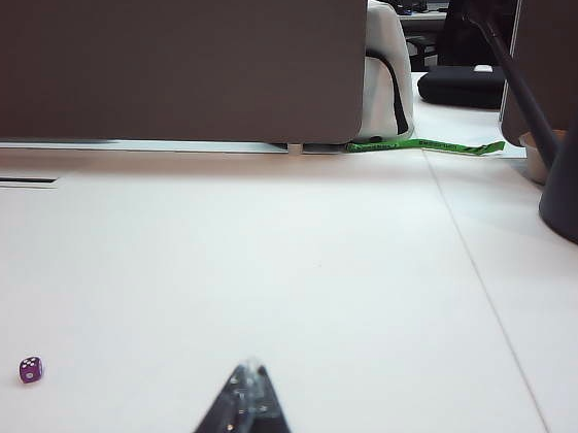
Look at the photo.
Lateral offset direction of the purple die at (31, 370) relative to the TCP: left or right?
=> left
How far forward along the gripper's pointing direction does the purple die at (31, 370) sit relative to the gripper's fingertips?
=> 5.5 in
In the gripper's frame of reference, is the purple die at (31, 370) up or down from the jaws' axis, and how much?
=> 7.5 in down
